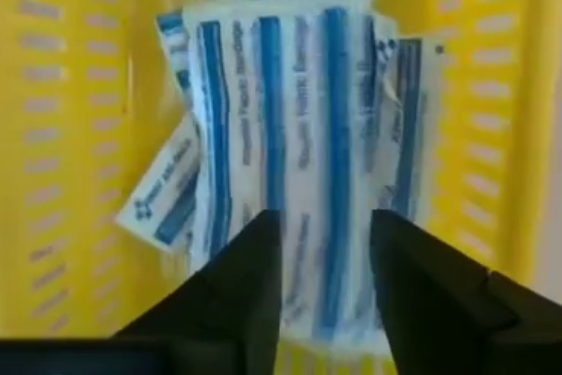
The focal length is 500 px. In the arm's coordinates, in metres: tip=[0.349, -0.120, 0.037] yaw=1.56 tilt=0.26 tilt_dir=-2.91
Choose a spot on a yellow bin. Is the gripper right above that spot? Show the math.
Yellow bin: pixel (2, 111)
Going straight down, the gripper lands at: (334, 212)
Error right in the picture ≈ -0.068 m
Error up in the picture ≈ 0.027 m
Picture right, in the arm's axes = (cos(yaw), sin(yaw)) = (cos(1.56), sin(1.56)) = (0.011, 1.000)
Picture up, in the arm's axes = (-sin(yaw), cos(yaw)) = (-1.000, 0.011)
Move = error right · picture right + error up · picture up = -0.068 · (0.011, 1.000) + 0.027 · (-1.000, 0.011) = (-0.028, -0.068) m
Goal = tip + move = (0.349, -0.120) + (-0.028, -0.068) = (0.321, -0.188) m
Distance to move = √((-0.028)² + (-0.068)²) = 0.074 m
Lined up (within 0.02 m)? 0.074 ≥ 0.02, so no
